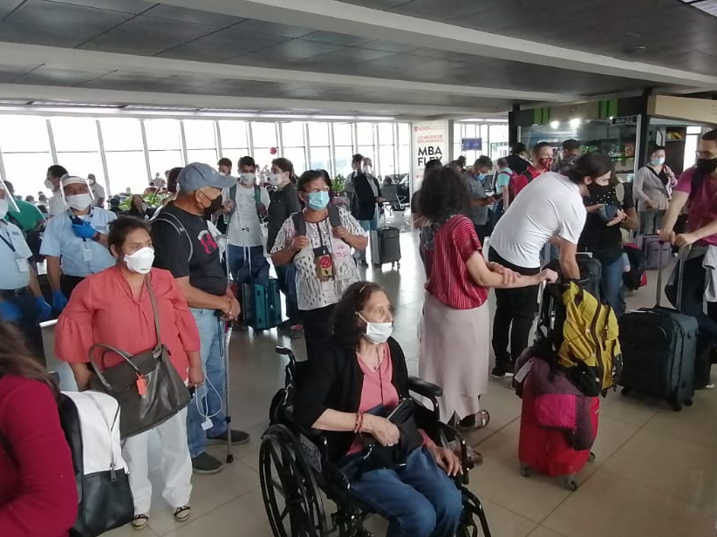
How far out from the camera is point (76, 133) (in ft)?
44.7

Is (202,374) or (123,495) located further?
(202,374)

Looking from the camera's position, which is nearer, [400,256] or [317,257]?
[317,257]

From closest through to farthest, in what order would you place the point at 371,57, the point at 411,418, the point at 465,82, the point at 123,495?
1. the point at 123,495
2. the point at 411,418
3. the point at 371,57
4. the point at 465,82

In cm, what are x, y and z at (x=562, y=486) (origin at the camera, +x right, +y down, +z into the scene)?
(101, 108, 257)

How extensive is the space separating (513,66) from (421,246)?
4.75m

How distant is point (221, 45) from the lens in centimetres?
618

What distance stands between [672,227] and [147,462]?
11.3 ft

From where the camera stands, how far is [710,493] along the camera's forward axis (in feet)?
8.03

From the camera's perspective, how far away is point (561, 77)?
9459 mm

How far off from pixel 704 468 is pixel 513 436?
0.95 meters

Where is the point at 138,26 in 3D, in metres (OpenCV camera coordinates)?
(-2.11, -2.32, 5.18)

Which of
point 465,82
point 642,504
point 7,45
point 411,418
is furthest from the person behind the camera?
point 465,82

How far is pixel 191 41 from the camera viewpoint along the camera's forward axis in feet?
19.3

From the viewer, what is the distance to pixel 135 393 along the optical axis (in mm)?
2063

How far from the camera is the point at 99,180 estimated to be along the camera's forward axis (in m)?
14.2

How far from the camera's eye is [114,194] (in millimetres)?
13497

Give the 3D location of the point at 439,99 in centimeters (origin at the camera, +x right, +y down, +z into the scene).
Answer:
(185, -384, 1219)

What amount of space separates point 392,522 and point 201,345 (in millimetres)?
1432

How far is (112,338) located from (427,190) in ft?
5.36

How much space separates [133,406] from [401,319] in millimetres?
3520

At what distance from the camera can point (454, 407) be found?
2820 millimetres
